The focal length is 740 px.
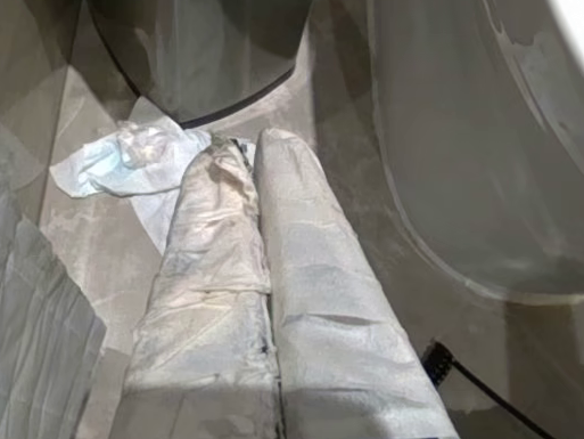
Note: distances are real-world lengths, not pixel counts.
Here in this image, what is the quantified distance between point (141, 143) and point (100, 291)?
157 mm

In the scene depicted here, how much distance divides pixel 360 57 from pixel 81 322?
0.47 meters

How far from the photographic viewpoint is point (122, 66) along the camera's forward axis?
29.97 inches

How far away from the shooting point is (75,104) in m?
0.77

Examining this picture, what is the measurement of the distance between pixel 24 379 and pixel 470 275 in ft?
1.61

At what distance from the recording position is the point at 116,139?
75.0 cm

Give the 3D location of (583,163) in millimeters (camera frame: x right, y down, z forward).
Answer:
(136, -27, 377)

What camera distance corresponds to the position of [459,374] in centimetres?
73.1

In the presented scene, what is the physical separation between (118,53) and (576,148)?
0.50m

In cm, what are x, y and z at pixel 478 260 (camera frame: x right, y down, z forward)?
(17.1, 3.7, 73.8)

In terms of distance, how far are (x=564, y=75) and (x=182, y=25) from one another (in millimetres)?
326

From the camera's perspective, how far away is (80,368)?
0.53 metres

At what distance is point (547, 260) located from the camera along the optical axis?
67.0cm

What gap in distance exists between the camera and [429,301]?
751mm

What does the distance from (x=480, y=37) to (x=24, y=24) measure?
1.263ft

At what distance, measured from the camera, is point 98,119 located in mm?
766

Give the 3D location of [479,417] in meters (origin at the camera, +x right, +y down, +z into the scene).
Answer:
(0.167, 0.181, 0.719)

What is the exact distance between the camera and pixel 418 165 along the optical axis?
726 mm
